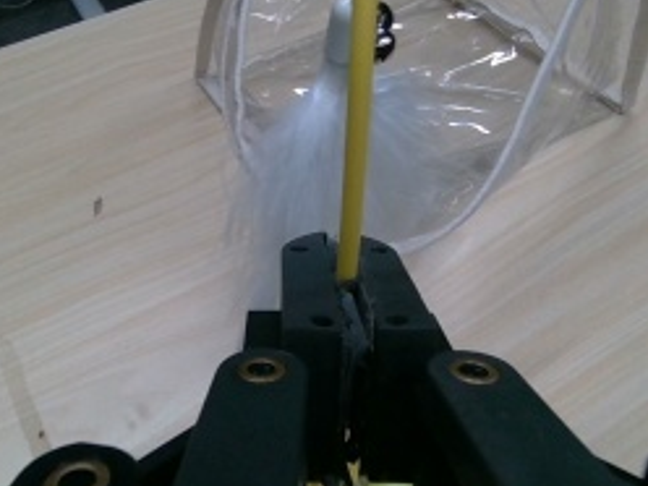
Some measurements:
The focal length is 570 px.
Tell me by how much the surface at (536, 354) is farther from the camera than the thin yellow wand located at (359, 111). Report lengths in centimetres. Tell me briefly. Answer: Roughly 22.3 cm.
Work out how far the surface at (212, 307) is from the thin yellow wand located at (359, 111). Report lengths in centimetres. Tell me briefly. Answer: About 25.1 cm apart.
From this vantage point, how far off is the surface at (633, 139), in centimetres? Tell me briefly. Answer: Estimated at 41.6 cm.
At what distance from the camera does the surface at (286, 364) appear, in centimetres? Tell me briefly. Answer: Roughly 7.4 cm.
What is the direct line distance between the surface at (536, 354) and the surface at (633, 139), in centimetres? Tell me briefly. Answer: I get 19.6 cm.
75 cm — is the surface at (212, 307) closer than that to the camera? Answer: Yes
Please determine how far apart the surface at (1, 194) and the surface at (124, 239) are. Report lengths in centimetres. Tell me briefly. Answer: 10.0 cm
